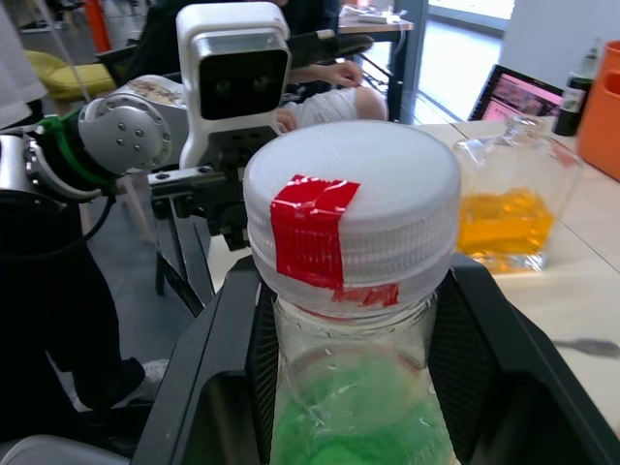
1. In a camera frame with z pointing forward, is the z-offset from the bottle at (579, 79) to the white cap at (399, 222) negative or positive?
negative
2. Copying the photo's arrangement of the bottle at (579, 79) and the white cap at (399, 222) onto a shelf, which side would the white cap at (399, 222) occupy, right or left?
left
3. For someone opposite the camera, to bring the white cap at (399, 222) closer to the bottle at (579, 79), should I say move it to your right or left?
left
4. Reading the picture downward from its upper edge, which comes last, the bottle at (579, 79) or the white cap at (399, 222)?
the white cap
